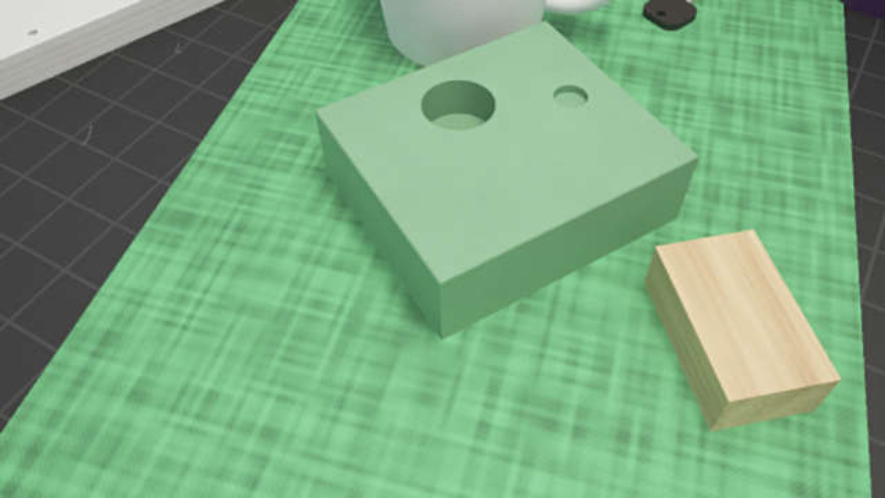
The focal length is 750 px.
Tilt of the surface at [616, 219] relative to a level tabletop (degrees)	90 deg
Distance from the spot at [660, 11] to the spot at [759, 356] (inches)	8in
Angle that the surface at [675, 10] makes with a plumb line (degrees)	90 deg
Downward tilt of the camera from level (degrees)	52 deg
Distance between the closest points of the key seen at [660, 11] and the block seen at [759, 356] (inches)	5in
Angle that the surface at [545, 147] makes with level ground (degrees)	0 deg
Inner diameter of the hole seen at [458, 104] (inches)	1in
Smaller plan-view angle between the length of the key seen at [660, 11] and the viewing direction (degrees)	54 deg
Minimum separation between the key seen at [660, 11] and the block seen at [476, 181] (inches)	3in
